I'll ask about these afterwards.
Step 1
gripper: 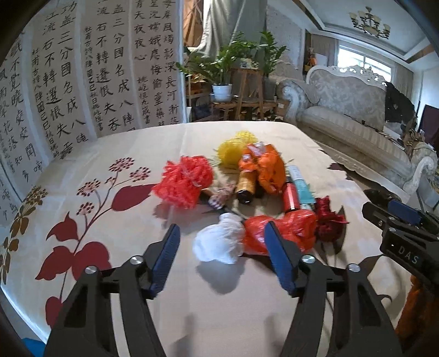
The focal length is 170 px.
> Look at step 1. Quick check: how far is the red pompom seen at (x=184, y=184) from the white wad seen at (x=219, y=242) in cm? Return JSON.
{"value_cm": 8}
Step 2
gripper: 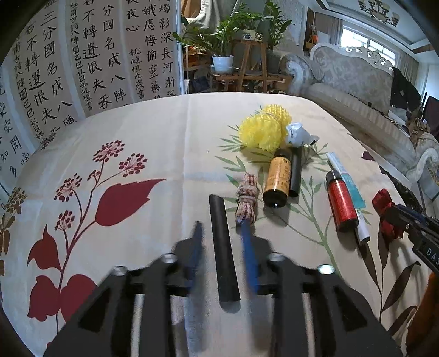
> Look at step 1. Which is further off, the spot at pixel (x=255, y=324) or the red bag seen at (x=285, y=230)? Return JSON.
{"value": "red bag seen at (x=285, y=230)"}
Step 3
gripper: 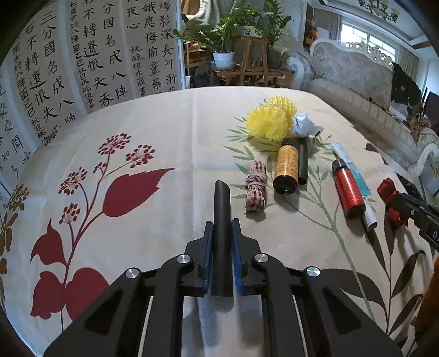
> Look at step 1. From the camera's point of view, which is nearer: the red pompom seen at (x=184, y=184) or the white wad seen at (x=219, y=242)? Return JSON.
{"value": "white wad"}
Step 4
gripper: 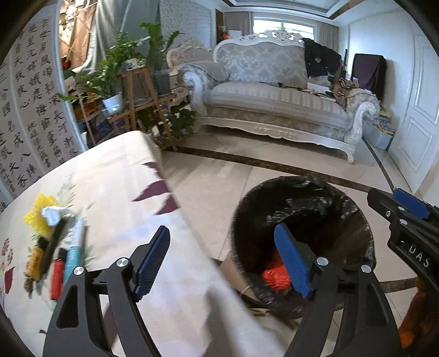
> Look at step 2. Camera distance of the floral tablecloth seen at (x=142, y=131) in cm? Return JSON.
{"value_cm": 24}
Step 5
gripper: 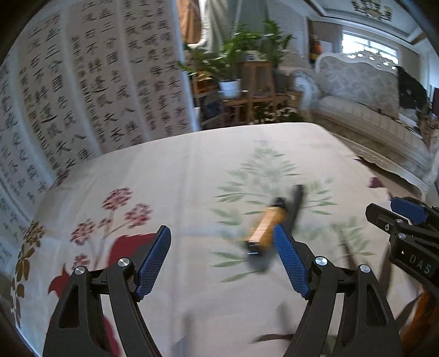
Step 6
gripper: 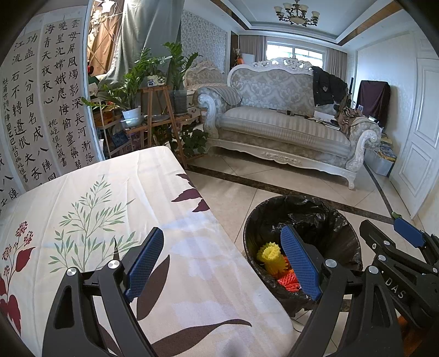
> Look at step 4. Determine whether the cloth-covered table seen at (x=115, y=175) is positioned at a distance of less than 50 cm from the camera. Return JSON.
{"value": true}
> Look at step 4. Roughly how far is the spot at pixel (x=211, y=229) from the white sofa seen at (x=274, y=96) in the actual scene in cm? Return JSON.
{"value_cm": 112}
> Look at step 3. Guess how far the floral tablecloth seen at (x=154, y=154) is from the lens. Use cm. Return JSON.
{"value_cm": 19}
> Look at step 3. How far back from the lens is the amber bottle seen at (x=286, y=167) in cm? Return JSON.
{"value_cm": 15}
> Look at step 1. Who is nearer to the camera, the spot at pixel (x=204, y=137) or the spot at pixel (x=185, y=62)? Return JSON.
{"value": "spot at pixel (x=204, y=137)"}
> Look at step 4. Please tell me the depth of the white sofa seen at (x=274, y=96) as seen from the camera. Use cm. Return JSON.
{"value_cm": 119}
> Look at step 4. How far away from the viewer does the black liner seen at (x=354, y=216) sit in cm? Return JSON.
{"value_cm": 26}
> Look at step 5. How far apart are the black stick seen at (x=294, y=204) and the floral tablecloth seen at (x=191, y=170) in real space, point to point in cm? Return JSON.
{"value_cm": 17}
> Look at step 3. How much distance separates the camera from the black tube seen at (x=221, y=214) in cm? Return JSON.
{"value_cm": 13}
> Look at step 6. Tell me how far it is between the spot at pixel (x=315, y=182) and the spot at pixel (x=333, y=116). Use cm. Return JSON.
{"value_cm": 87}
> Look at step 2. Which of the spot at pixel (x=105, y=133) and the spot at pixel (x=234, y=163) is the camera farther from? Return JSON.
{"value": "spot at pixel (x=105, y=133)"}
